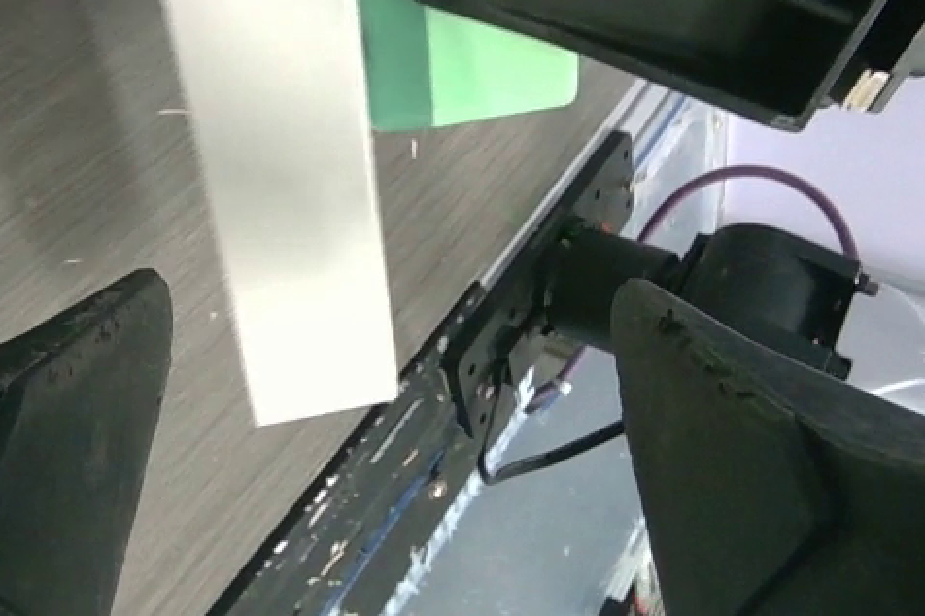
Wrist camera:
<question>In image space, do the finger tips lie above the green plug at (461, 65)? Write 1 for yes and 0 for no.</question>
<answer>0</answer>
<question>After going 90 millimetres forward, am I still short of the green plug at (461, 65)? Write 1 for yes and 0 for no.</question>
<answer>0</answer>
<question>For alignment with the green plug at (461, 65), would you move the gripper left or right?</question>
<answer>right</answer>
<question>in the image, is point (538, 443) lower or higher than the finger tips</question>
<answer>lower</answer>
